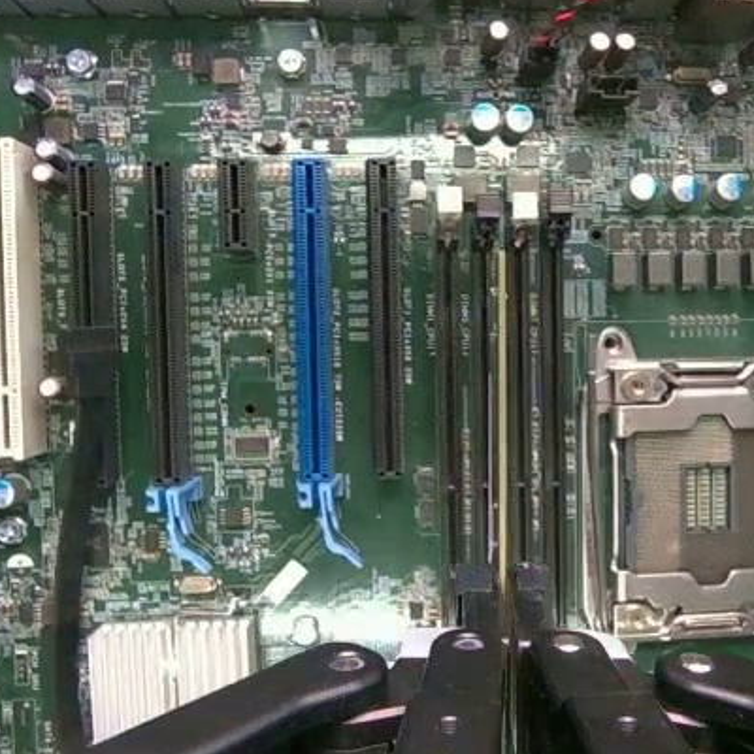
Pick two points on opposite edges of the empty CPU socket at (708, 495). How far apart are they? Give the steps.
Real size ≈ 8.2 cm
Opposite edges: (707, 363), (710, 637)
Apparent size = √((710 − 707)² + (637 − 363)²) = 274 px
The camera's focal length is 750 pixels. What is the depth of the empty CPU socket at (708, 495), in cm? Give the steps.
Depth = focal length × real size / apparent size = 750 × 8.2 / 274 = 22.4 cm
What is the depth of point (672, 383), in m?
0.220
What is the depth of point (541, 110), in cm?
21.9
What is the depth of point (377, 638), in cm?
22.0
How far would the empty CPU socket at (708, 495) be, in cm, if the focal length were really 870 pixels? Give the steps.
Depth = focal length × real size / apparent size = 870 × 8.2 / 274 = 26.0 cm
